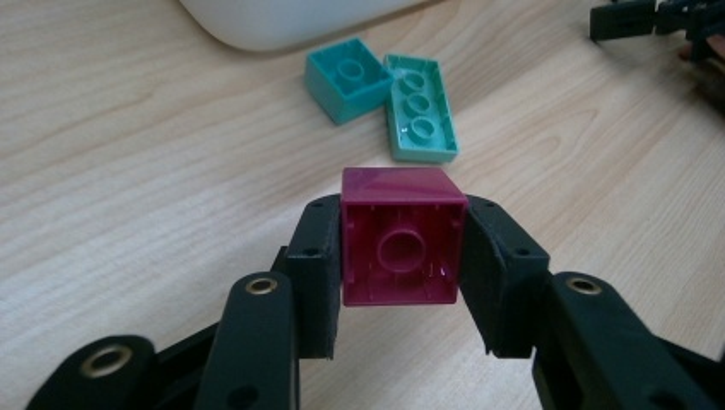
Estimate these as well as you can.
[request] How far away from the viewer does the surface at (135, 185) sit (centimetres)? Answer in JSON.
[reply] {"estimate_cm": 15.2}
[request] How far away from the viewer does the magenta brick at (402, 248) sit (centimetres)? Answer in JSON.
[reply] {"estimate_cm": 9.8}
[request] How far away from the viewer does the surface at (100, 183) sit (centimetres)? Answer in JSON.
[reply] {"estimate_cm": 14.9}
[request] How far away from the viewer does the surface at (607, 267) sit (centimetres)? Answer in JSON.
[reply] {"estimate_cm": 19.3}
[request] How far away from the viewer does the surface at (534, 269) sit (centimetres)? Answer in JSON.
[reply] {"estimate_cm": 7.3}
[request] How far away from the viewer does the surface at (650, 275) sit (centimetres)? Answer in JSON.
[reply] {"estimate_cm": 19.7}
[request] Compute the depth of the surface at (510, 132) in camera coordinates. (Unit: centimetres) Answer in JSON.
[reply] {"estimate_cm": 22.0}
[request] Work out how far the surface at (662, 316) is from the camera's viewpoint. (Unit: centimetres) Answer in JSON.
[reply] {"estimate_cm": 18.7}
